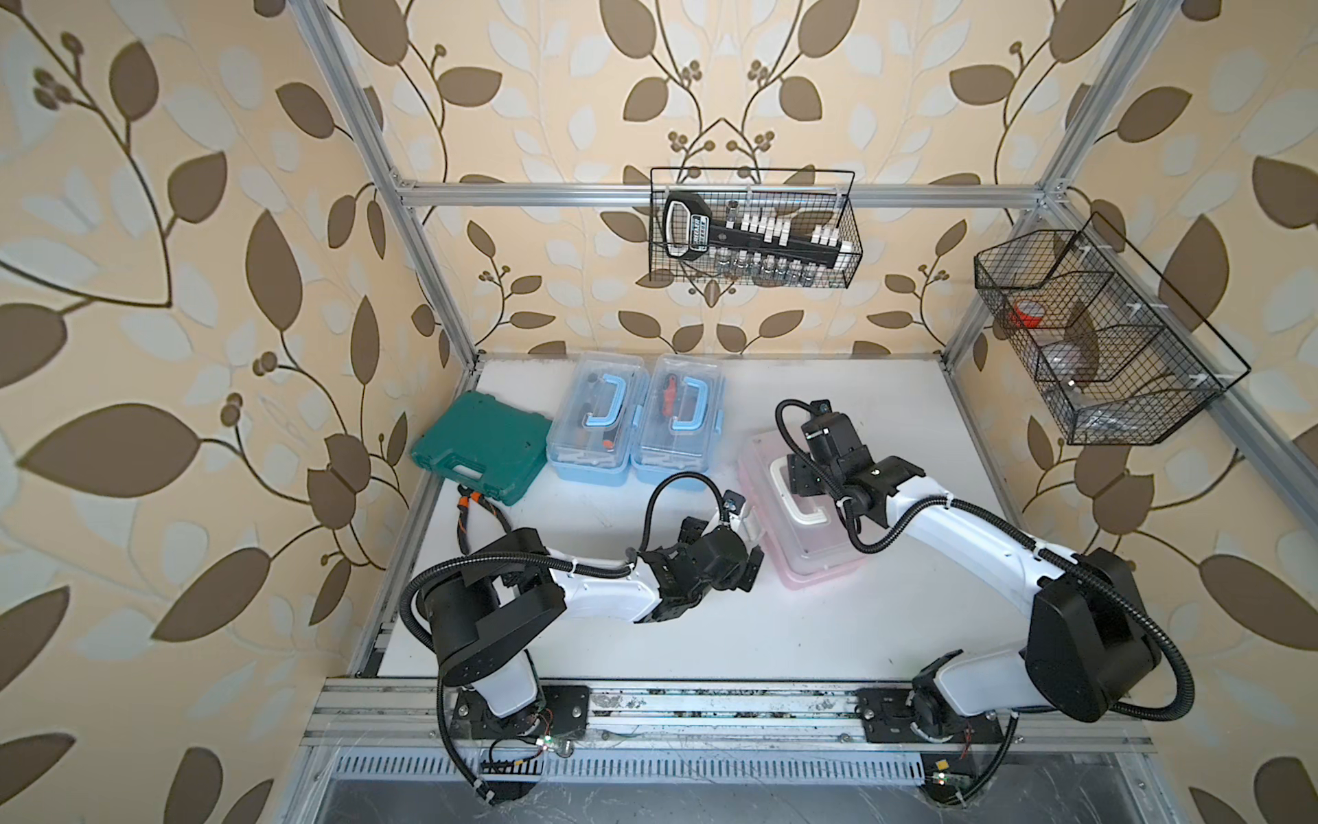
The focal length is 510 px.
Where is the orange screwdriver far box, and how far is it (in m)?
(668, 396), 1.050 m
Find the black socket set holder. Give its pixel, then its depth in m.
(689, 229), 0.871 m
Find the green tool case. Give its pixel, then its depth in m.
(503, 445), 1.003 m
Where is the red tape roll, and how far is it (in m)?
(1028, 321), 0.828 m
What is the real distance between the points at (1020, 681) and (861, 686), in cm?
31.3
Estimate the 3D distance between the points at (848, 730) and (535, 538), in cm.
57.0
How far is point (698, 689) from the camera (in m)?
0.780
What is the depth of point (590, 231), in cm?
100.3
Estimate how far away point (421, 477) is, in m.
1.073
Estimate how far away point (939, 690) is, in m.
0.642
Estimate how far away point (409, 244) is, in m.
0.996
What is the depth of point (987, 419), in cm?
115.9
